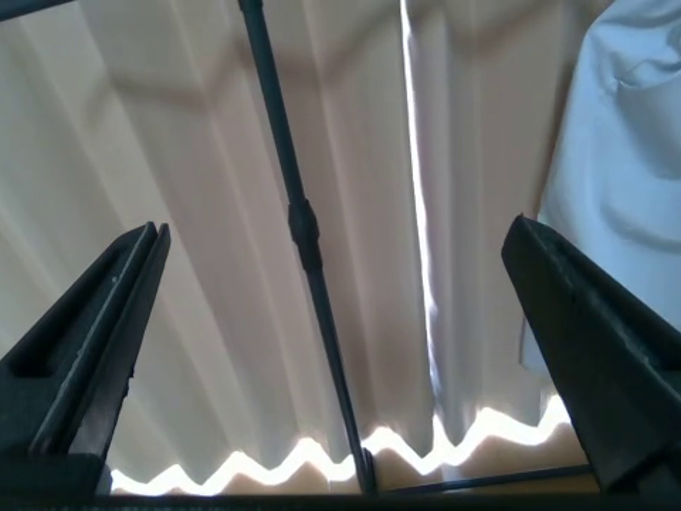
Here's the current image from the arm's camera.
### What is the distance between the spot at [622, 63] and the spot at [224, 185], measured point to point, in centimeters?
51

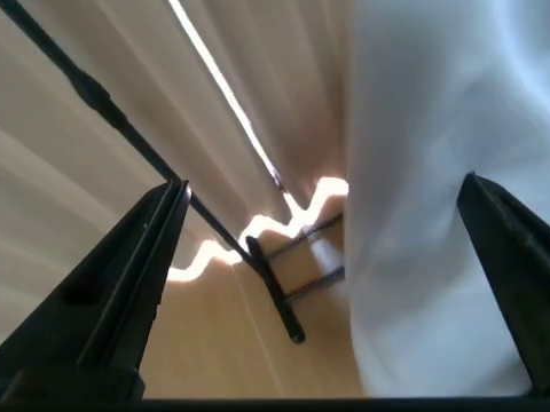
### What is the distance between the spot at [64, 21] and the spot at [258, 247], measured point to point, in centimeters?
82

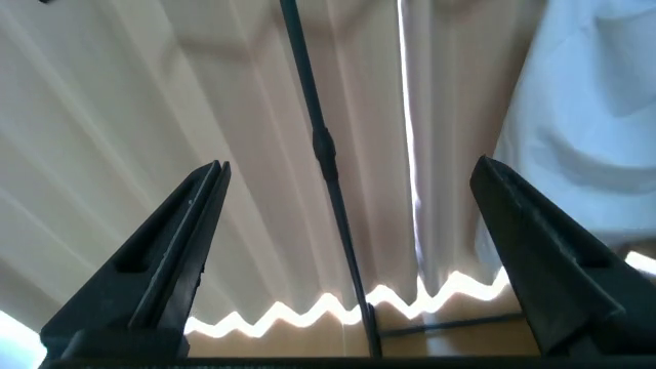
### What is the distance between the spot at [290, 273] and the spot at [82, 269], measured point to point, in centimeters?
64

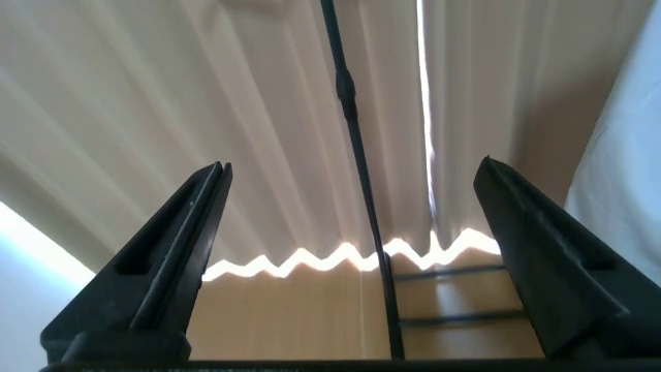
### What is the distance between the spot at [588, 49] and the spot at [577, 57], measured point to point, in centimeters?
2

